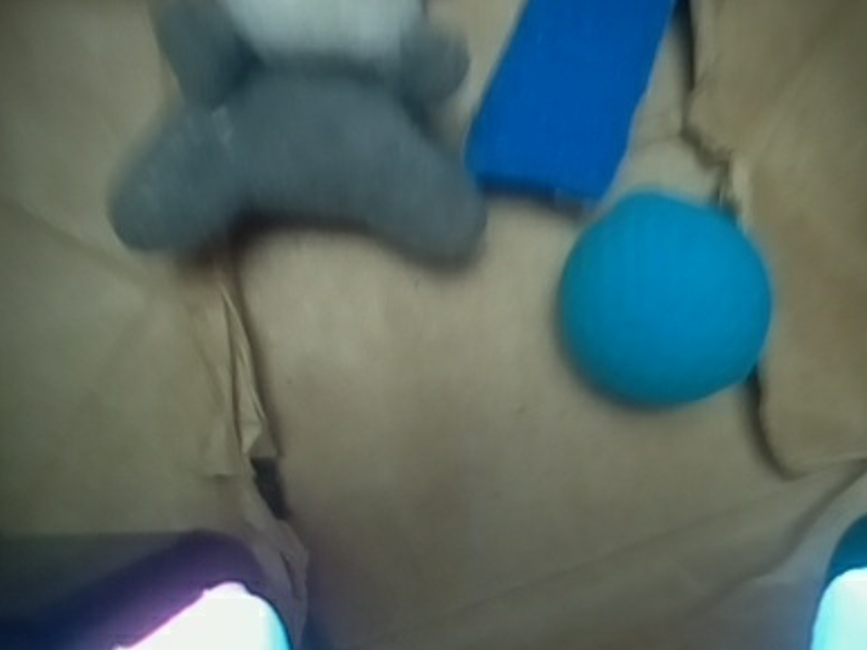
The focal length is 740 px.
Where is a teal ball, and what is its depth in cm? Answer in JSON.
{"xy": [662, 295], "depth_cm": 13.1}
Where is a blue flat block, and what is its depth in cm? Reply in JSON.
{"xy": [586, 25], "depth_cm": 13.6}
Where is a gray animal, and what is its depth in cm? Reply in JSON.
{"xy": [296, 110], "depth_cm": 11.5}
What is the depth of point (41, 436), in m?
0.13
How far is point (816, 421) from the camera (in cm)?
16.4
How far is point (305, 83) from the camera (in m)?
0.12
